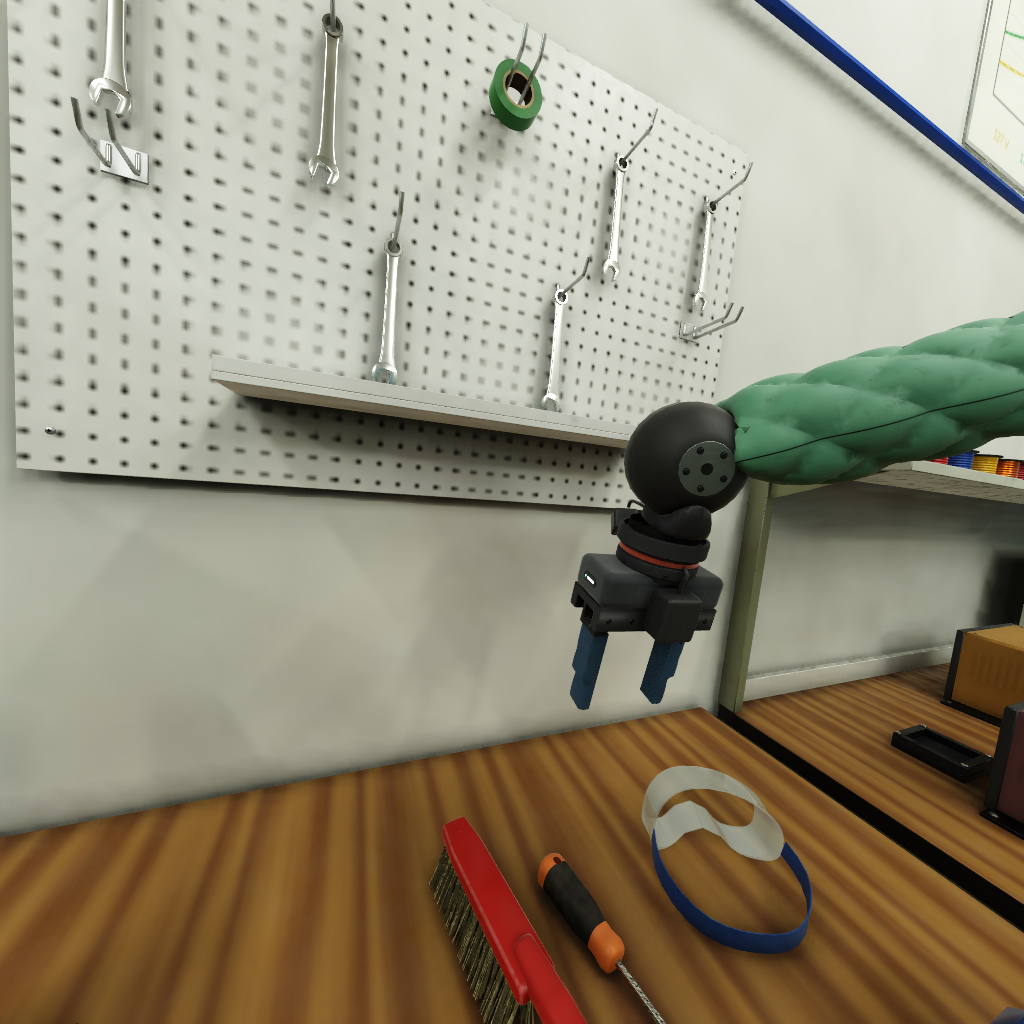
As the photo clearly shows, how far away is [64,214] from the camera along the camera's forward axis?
0.38 m

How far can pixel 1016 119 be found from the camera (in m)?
1.01

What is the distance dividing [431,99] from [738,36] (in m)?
0.59

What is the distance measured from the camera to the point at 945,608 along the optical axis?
1195 mm

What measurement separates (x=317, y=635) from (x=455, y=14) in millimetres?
796

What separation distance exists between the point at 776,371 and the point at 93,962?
47.11 inches

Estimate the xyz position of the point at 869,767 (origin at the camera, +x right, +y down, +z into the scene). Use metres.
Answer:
(0.613, 0.438, 0.688)

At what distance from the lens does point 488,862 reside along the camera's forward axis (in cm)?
39.4

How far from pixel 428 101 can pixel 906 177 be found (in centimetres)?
107.4

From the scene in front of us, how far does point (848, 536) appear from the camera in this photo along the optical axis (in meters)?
0.96

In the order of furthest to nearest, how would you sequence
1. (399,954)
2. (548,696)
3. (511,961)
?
(548,696)
(399,954)
(511,961)

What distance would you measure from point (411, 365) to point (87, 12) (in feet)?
1.34

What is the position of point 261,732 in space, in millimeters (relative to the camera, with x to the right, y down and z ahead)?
(-328, 288, 525)

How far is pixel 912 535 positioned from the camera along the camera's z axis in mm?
1075

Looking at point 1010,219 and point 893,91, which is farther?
point 1010,219

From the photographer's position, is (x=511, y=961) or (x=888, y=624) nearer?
(x=511, y=961)

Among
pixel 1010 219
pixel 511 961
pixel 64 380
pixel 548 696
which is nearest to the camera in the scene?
pixel 511 961

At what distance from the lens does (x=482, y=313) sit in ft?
1.79

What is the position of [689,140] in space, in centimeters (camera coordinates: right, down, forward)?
(28.1, -58.9, 63.6)

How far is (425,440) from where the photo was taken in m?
0.54

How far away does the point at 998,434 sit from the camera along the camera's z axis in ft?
0.87

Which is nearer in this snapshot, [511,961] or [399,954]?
[511,961]

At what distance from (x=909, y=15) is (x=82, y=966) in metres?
1.89
